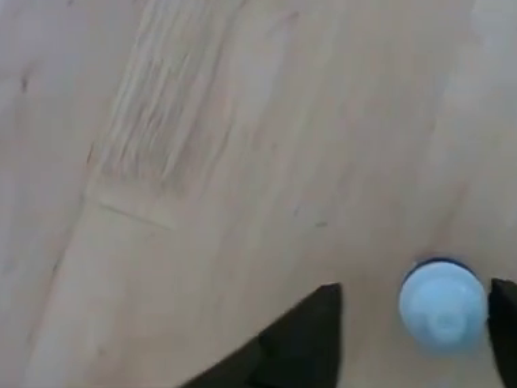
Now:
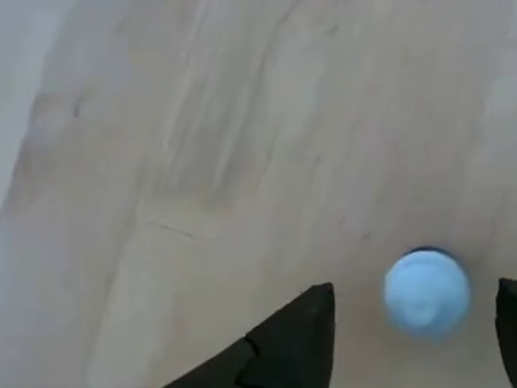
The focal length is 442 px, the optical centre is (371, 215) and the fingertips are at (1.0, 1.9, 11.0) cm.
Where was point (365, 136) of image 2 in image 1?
[322, 127]
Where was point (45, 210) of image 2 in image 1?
out of view
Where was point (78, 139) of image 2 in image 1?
[25, 114]
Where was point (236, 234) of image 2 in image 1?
[189, 222]
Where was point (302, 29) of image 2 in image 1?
[261, 15]
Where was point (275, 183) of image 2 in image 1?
[230, 170]
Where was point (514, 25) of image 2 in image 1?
[474, 20]
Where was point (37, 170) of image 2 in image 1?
out of view
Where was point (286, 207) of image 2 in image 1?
[241, 196]
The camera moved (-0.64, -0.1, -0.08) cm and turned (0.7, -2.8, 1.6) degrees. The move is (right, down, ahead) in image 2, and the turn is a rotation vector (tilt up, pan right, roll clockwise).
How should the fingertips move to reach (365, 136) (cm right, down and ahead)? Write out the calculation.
In image 1: (322, 127)
Lens distortion: small
Corrected for the turn = (322, 127) rotated by (-0.7, 2.8, -1.6) degrees = (342, 134)
Parallax in x = 342 - 365 = -23 px
Pixels from centre = 342 - 371 = -29 px
Depth = (focal length * move right - pixels from centre * move ahead) / parallax = (442 * (-0.64) - (-29) * (-0.08)) / (-23) = (-282.88 - 2.32) / (-23) = -285.2 / (-23) = 12.4 cm
Right of the camera = (x - centre x) * depth / focal length = (365 - 371) * 12.4 / 442 = -0.2 cm
Down from the camera = (y - centre y) * depth / focal length = (136 - 215) * 12.4 / 442 = -2.2 cm
Offset = (right, down, depth) - fingertips = (-0.2, -2.2, 12.4) - (1.0, 1.9, 11.0) = (-1.2, -4.1, 1.4) cm
Between the fingers? no
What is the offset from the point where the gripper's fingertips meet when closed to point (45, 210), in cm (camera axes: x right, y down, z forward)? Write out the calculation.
In image 1: out of view, so can't triangulate
Depth by eye ~ 14.0 cm
Right of the camera ~ -10.5 cm
Down from the camera ~ -0.2 cm
Offset = (right, down, depth) - fingertips = (-10.5, -0.2, 14.0) - (1.0, 1.9, 11.0) = (-11.5, -2.1, 3.0) cm
Between the fingers? no
